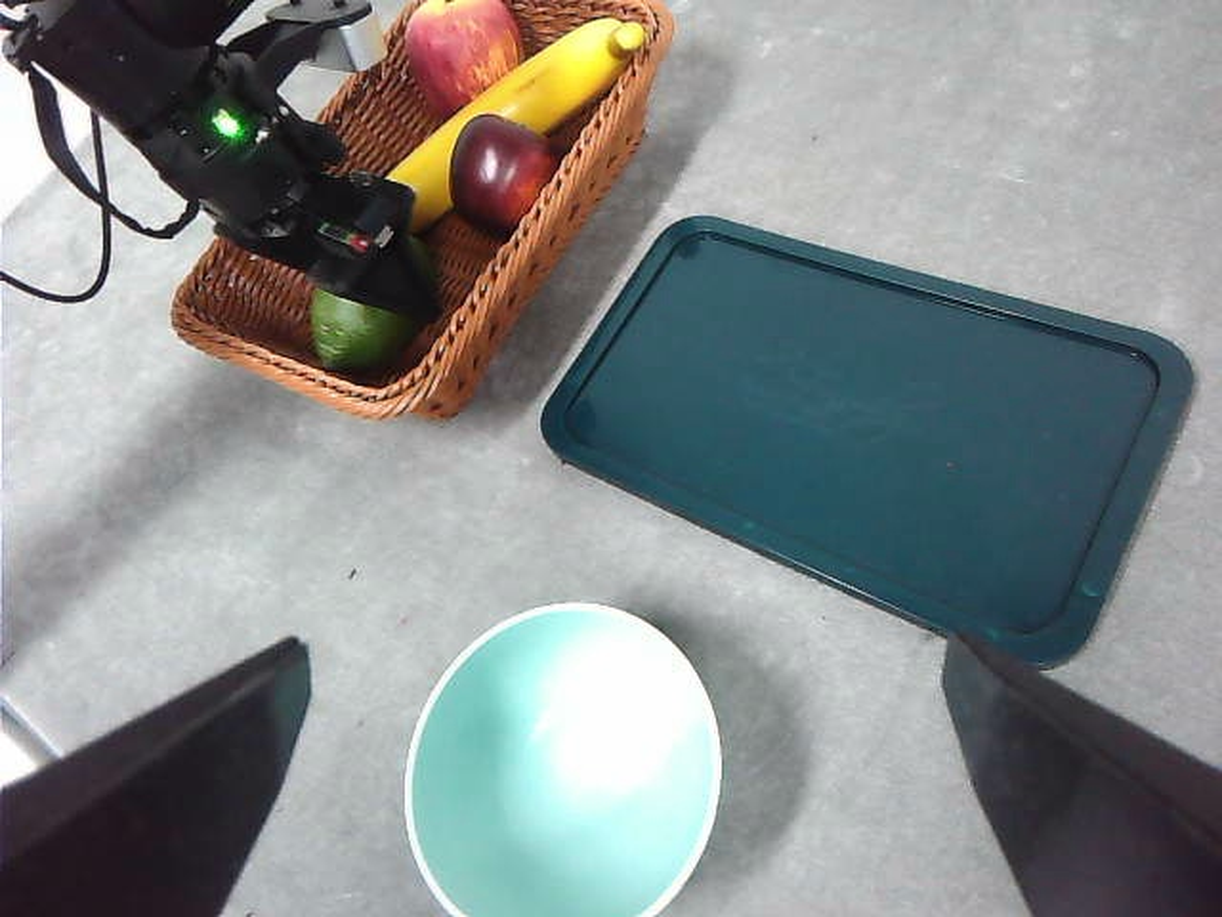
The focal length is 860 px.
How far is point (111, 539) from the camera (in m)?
0.500
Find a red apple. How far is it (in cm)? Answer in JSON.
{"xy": [466, 46], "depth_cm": 51.0}
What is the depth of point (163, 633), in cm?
45.9
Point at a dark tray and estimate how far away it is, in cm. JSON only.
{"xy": [869, 421], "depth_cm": 40.2}
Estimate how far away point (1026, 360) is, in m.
0.394
